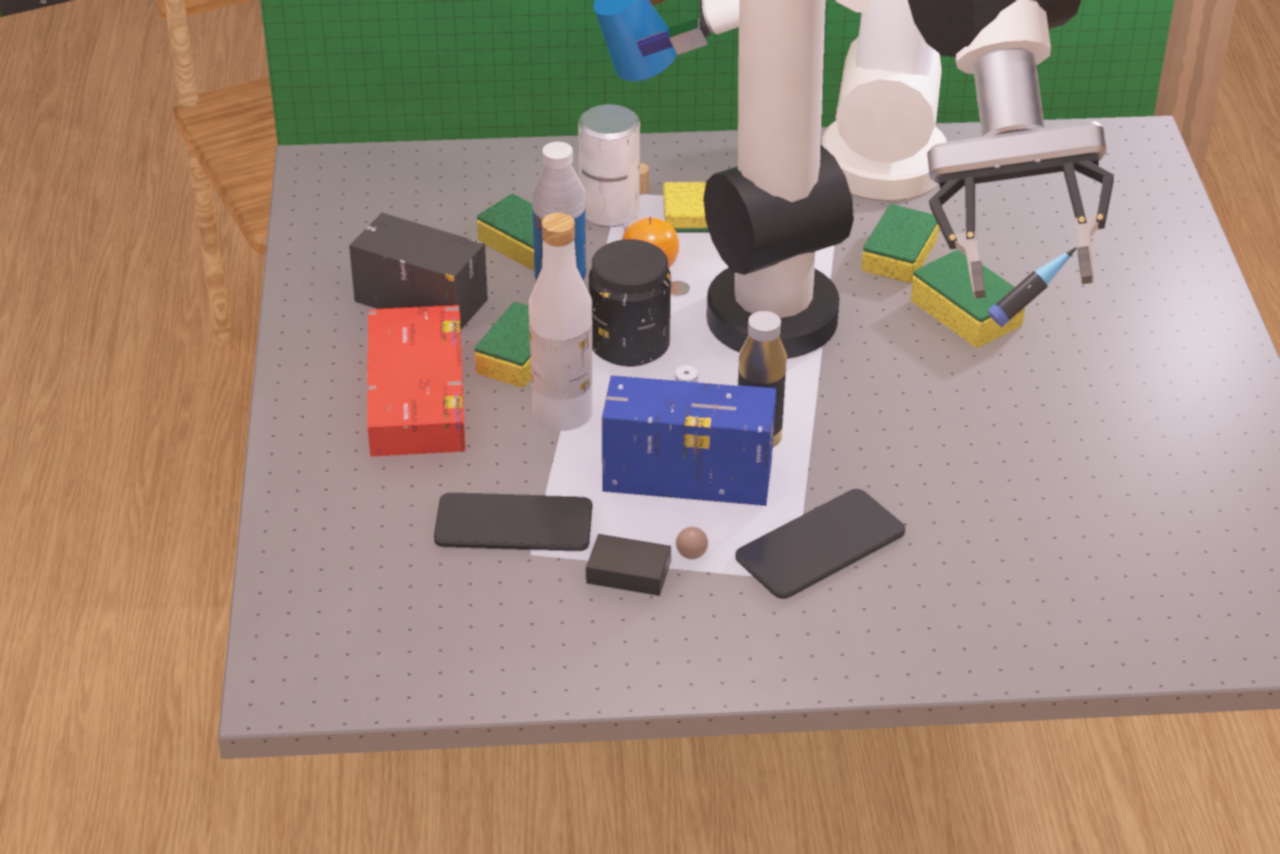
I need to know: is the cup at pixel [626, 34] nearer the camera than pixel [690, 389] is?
Nope

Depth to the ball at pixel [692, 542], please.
I'd say 2.09 m.

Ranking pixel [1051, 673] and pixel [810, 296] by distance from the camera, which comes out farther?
Pixel [810, 296] sits farther back.

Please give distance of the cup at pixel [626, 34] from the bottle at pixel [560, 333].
Around 0.48 m.

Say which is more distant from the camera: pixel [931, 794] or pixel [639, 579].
Pixel [931, 794], it's more distant.

